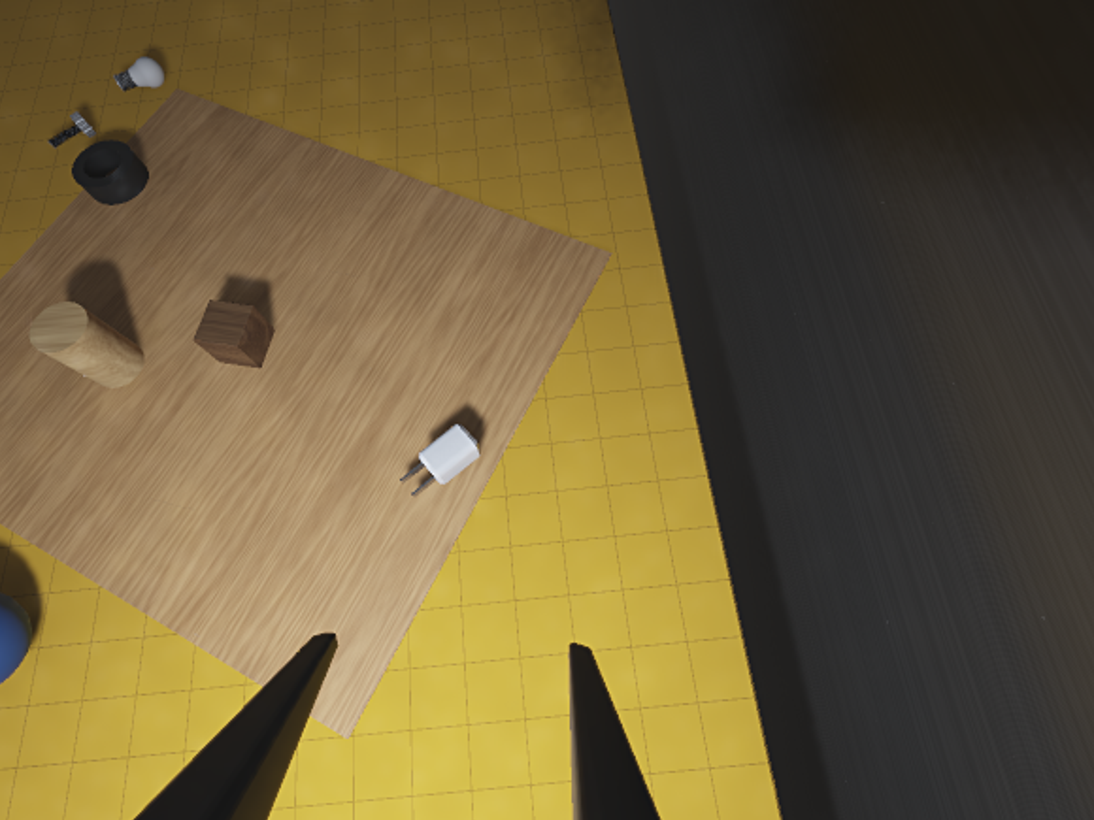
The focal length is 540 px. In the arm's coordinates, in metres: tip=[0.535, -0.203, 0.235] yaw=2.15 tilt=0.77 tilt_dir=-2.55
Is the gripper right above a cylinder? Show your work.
Cylinder: pixel (85, 344)
Where the gripper would land if lowered vertically: (517, 636)
Offset right in the image: about -0.295 m
Offset up in the image: about 0.176 m
Image right, in the arm's axes = (cos(yaw), sin(yaw)) = (cos(2.15), sin(2.15)) = (-0.547, 0.837)
Image up, in the arm's axes = (-sin(yaw), cos(yaw)) = (-0.837, -0.547)
Move = offset right * image right + offset up * image up = -0.295 * (-0.547, 0.837) + 0.176 * (-0.837, -0.547) = (0.014, -0.343) m
New position = tip + move = (0.535, -0.203) + (0.014, -0.343) = (0.549, -0.546) m
Distance to move = sqrt(0.014^2 + (-0.343)^2) = 0.343 m
Lined up (within 0.02 m)? 0.343 >= 0.02, so no
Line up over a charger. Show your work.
Charger: pixel (446, 457)
Where the gripper would land if lowered vertically: (517, 636)
Offset right in the image: about -0.049 m
Offset up in the image: about 0.108 m
Image right, in the arm's axes = (cos(yaw), sin(yaw)) = (cos(2.15), sin(2.15)) = (-0.547, 0.837)
Image up, in the arm's axes = (-sin(yaw), cos(yaw)) = (-0.837, -0.547)
Move = offset right * image right + offset up * image up = -0.049 * (-0.547, 0.837) + 0.108 * (-0.837, -0.547) = (-0.064, -0.100) m
New position = tip + move = (0.535, -0.203) + (-0.064, -0.100) = (0.471, -0.303) m
Distance to move = sqrt((-0.064)^2 + (-0.100)^2) = 0.119 m
Lined up before moving (within 0.02 m)? 0.119 >= 0.02, so no
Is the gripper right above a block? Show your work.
Block: pixel (234, 334)
Where the gripper would land if lowered vertically: (517, 636)
Offset right in the image: about -0.203 m
Offset up in the image: about 0.192 m
Image right, in the arm's axes = (cos(yaw), sin(yaw)) = (cos(2.15), sin(2.15)) = (-0.547, 0.837)
Image up, in the arm's axes = (-sin(yaw), cos(yaw)) = (-0.837, -0.547)
Move = offset right * image right + offset up * image up = -0.203 * (-0.547, 0.837) + 0.192 * (-0.837, -0.547) = (-0.050, -0.275) m
New position = tip + move = (0.535, -0.203) + (-0.050, -0.275) = (0.485, -0.478) m
Distance to move = sqrt((-0.050)^2 + (-0.275)^2) = 0.280 m
Lined up (within 0.02 m)? 0.280 >= 0.02, so no
